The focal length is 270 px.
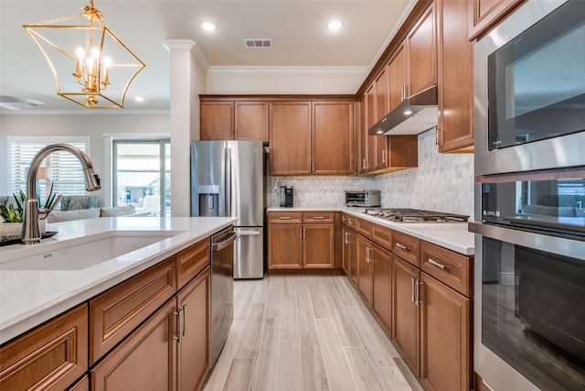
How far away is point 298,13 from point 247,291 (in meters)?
3.01

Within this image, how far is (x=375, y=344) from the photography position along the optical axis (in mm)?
1996

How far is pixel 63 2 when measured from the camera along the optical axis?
2.65 m

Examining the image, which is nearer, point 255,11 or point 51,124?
point 255,11

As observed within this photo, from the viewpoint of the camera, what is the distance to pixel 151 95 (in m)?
5.16

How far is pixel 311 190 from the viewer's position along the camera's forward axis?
4.20m

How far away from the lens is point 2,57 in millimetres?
3727

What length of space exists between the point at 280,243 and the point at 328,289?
0.87 meters

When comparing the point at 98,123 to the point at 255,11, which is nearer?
the point at 255,11

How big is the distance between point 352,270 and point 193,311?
215 centimetres

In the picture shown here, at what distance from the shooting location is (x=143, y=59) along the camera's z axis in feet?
12.5

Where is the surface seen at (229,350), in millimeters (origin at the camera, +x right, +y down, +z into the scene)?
(-448, 1104, 1938)

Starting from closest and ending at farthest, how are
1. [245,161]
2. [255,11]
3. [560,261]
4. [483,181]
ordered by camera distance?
[560,261] → [483,181] → [255,11] → [245,161]

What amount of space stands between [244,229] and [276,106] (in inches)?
69.5

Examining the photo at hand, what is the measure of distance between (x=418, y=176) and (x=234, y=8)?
100 inches

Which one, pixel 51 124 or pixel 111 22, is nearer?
pixel 111 22

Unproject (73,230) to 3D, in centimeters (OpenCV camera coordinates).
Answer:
(-119, 19, 147)

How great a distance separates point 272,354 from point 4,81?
606cm

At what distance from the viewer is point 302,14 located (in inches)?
109

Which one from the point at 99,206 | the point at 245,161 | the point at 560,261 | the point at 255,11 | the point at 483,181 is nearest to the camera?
the point at 560,261

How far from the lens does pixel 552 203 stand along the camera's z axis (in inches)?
30.1

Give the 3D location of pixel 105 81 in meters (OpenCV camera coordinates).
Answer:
(-1.62, -0.99, 2.34)

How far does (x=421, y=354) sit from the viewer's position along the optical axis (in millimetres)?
1463
